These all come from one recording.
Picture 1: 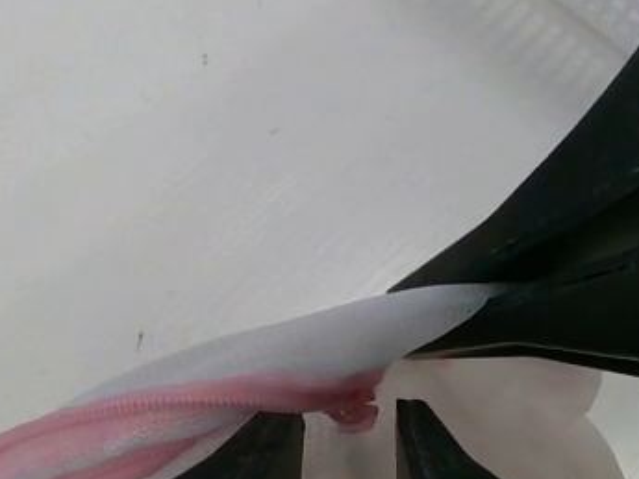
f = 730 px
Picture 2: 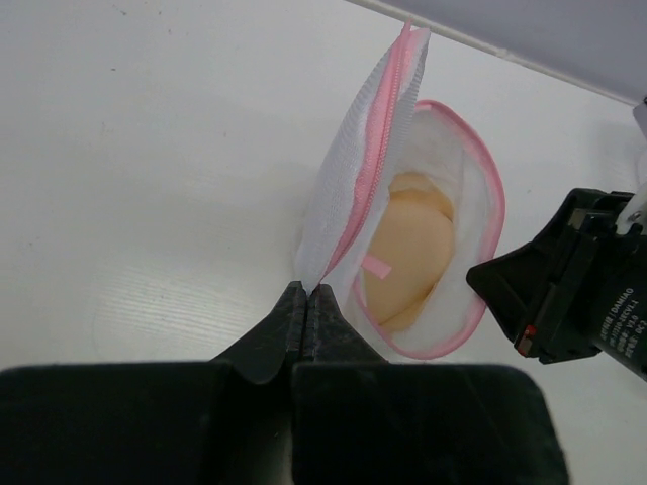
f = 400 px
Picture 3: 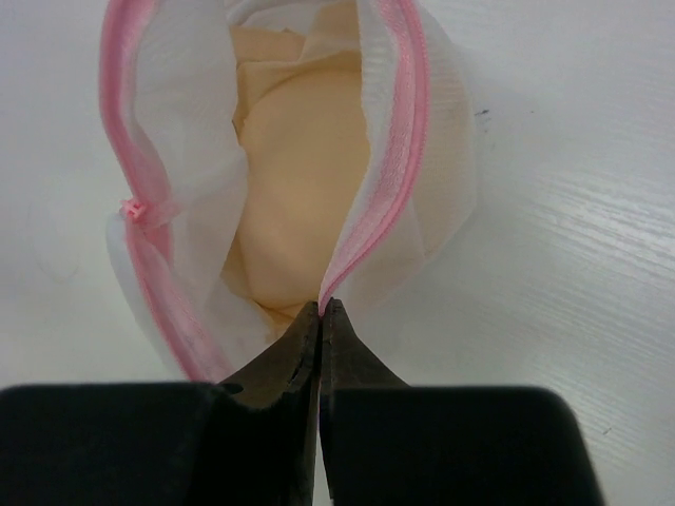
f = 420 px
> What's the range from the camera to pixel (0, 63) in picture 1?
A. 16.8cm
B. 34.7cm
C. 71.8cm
B.
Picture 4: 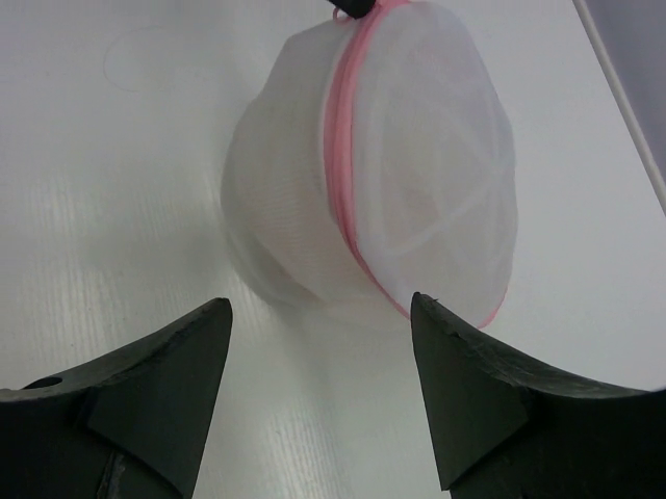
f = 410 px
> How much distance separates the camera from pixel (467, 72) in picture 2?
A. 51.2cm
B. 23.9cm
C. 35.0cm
A.
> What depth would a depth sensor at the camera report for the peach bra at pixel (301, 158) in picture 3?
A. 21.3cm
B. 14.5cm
A.
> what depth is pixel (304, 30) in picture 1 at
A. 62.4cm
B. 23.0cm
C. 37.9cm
C.
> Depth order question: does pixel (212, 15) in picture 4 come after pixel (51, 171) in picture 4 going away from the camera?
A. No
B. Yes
B.
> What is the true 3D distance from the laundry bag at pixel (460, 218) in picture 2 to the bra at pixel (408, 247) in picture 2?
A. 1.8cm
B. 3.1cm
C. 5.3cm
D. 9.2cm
C.
